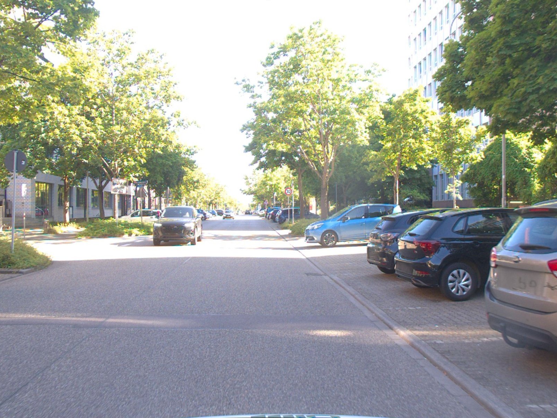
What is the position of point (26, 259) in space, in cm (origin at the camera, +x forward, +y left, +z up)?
(1488, 672, -128)

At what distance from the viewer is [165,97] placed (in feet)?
121

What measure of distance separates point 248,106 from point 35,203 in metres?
23.2

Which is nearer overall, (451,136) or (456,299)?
(456,299)

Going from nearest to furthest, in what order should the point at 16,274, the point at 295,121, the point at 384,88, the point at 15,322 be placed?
1. the point at 15,322
2. the point at 16,274
3. the point at 384,88
4. the point at 295,121

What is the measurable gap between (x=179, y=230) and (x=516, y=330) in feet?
66.6

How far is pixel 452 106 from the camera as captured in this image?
14.5 m

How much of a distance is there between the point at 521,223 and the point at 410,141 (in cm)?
2998

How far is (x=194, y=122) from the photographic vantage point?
3935cm

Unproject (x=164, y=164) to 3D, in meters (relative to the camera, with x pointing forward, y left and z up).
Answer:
(46.25, 9.46, 3.54)

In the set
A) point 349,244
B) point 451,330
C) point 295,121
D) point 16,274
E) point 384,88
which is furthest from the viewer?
point 295,121

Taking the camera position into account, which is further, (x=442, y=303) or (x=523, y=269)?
(x=442, y=303)

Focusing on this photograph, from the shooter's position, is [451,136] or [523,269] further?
[451,136]

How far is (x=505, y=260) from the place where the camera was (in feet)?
18.4

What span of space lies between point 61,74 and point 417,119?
19.5 metres

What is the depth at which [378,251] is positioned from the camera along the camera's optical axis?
12.5 m

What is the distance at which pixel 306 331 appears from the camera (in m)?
7.40

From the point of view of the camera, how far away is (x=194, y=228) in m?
24.6

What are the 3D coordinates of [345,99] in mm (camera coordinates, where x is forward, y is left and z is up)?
(34356, -4108, 6368)

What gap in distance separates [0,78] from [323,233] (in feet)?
42.8

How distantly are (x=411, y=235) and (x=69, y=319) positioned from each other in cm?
589

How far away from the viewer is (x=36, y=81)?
1796 centimetres

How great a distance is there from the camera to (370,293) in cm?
1037
